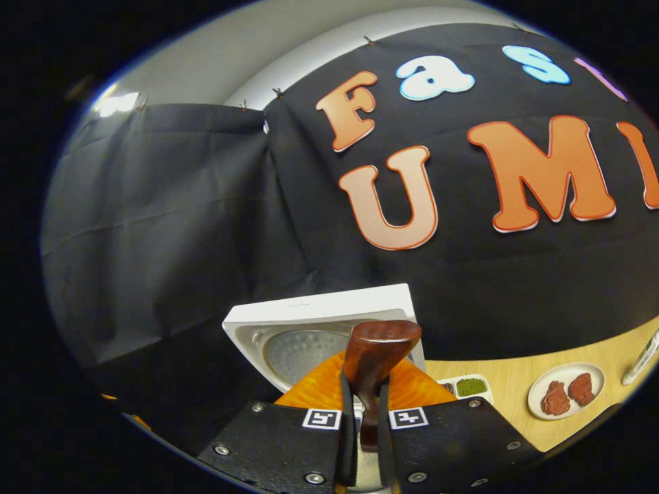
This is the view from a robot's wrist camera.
How far does the handle at [371, 361] lie from the point of view of this shot?
8.0 centimetres
Guess how far the spot at [319, 154] is from the lens.
78.2 centimetres
Let me know the depth of the spot at [411, 162].
54.0 centimetres
Given the spot at [448, 383] and the spot at [213, 264], return the one farther from the camera.
the spot at [213, 264]
Straight-line distance, the handle at [371, 361] to the spot at [448, 383]?
53.7 centimetres
I'd like the distance from the camera to the spot at [503, 116].
32.5 centimetres
